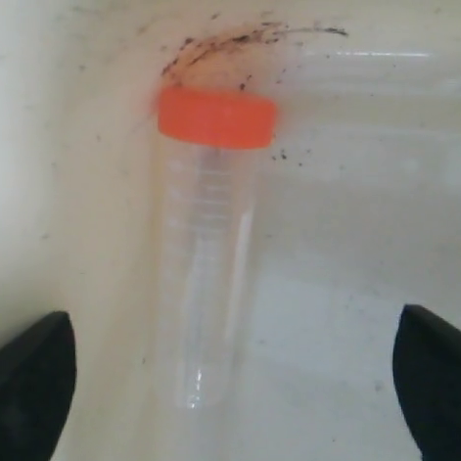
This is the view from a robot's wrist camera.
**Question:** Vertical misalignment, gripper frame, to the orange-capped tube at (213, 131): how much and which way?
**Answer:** 4.8cm up

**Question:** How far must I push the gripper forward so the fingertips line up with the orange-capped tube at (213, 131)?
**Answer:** roughly 2.7cm

